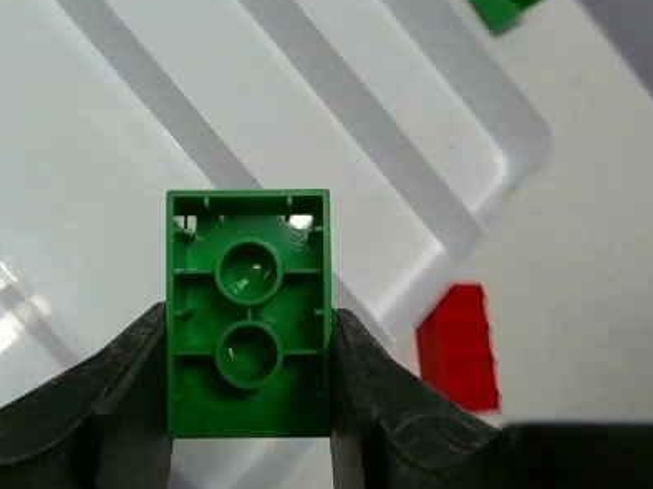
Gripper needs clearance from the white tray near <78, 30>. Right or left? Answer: Right.
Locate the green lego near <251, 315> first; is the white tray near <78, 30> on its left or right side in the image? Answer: Left.
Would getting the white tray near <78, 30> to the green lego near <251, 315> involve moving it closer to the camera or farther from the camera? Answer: Closer.
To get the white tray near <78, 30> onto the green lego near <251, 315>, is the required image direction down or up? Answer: Down.
